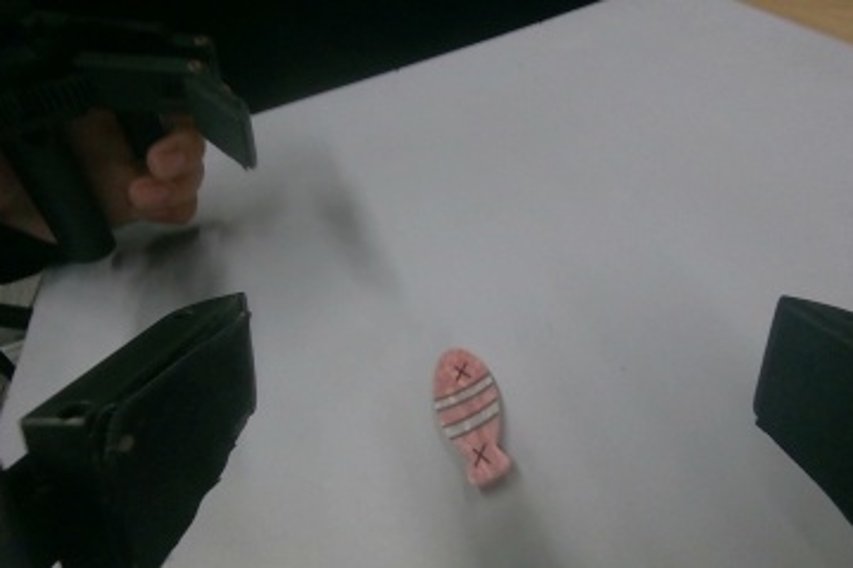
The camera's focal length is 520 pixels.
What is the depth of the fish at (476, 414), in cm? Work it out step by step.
True size ≈ 2.3 cm
Edges: (440, 427), (499, 407)
Apparent size = sqrt((499 - 440)^2 + (427 - 407)^2) = 62 px
Distance = focal length * true size / apparent size = 520 * 2.3 / 62 = 19.3 cm
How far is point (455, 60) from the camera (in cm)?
39.7
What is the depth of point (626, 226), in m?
0.243
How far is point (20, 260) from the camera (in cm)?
30.0
